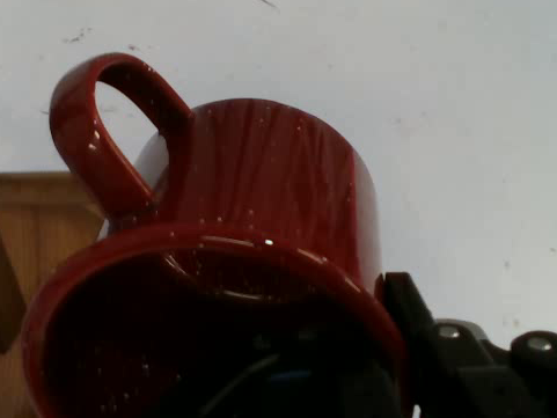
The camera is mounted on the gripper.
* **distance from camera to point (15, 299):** 300mm
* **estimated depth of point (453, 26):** 504mm
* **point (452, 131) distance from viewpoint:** 450mm
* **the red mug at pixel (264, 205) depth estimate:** 141mm
